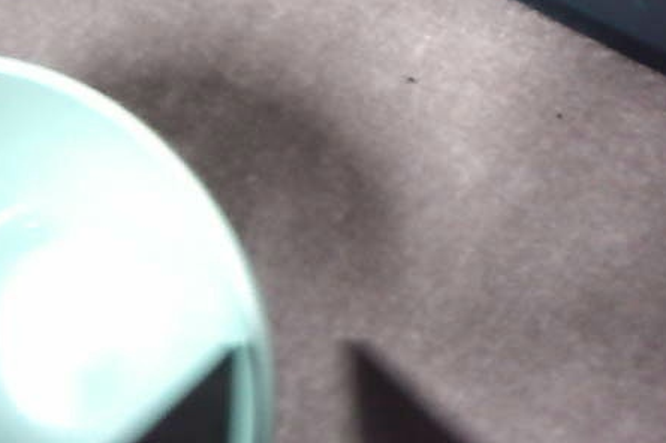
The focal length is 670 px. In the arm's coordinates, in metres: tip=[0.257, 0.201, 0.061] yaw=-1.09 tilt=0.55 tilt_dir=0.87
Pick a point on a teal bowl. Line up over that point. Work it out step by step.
Teal bowl: pixel (26, 277)
Going straight down, the gripper lands at: (329, 349)
Error right in the image: about -0.071 m
Error up in the image: about 0.016 m
Image right, in the arm's axes = (cos(yaw), sin(yaw)) = (cos(-1.09), sin(-1.09)) = (0.462, -0.887)
Image up, in the arm's axes = (-sin(yaw), cos(yaw)) = (0.887, 0.462)
Move = error right * image right + error up * image up = -0.071 * (0.462, -0.887) + 0.016 * (0.887, 0.462) = (-0.019, 0.070) m
New position = tip + move = (0.257, 0.201) + (-0.019, 0.070) = (0.238, 0.271) m
Distance to move = sqrt((-0.019)^2 + 0.070^2) = 0.073 m
Already lined up (within 0.02 m)? 0.073 >= 0.02, so no
